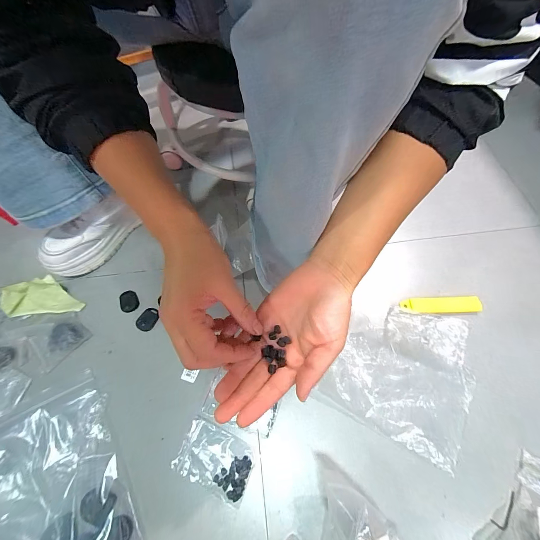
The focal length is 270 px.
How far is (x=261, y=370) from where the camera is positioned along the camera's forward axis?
0.227 meters

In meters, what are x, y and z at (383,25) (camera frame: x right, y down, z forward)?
(0.047, -0.102, 0.112)

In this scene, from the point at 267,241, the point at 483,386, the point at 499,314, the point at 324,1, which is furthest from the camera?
the point at 499,314

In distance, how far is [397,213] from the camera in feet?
0.753

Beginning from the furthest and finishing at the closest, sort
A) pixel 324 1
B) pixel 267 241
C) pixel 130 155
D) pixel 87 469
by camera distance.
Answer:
pixel 87 469 > pixel 267 241 > pixel 130 155 > pixel 324 1

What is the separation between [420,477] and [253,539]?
225mm

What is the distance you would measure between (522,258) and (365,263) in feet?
1.467

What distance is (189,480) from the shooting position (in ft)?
1.156

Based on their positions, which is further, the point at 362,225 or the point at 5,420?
the point at 5,420

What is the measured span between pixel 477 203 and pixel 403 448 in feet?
1.638

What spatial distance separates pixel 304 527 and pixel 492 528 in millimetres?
228

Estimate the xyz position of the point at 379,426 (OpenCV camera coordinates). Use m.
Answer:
(0.152, 0.217, 0.373)

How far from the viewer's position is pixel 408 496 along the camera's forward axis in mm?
344

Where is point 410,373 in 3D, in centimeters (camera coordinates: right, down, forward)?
(20.9, 15.4, 40.0)

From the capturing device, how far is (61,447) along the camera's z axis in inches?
13.93

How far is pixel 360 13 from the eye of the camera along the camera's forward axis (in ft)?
0.353

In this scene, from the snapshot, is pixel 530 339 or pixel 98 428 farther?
pixel 530 339

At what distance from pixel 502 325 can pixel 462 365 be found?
0.109m

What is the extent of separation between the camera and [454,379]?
15.71 inches

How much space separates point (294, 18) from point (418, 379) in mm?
442

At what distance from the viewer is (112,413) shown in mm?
380

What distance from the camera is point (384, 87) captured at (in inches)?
5.70
